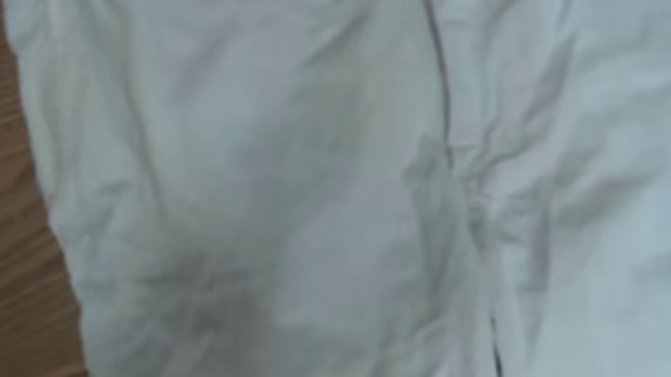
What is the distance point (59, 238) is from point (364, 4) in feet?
0.66

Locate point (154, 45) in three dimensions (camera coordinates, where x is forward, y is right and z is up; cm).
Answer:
(34.1, -9.5, 7.5)

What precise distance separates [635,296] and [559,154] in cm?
9.3

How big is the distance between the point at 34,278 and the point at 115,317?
81 millimetres

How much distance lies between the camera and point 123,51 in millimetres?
334

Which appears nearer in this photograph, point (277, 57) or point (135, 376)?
point (135, 376)

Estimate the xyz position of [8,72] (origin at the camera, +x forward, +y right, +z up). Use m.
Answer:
(0.353, -0.180, 0.063)

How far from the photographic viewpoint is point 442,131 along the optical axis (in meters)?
0.35

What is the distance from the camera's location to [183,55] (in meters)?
0.34

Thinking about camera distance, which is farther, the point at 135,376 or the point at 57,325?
the point at 57,325

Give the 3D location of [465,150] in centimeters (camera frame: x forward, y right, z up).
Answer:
(35.0, 7.2, 2.0)

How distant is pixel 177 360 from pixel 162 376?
0.034 ft

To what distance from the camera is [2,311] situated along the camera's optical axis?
1.155 feet

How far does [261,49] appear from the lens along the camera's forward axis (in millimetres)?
345

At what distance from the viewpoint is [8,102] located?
0.35m

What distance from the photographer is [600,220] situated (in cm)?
35.3

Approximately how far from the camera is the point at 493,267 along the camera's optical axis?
34.0cm

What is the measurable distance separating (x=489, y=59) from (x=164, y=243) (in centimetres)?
19.9

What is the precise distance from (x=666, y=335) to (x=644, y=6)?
18.9 cm

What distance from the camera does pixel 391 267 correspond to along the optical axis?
1.135 ft
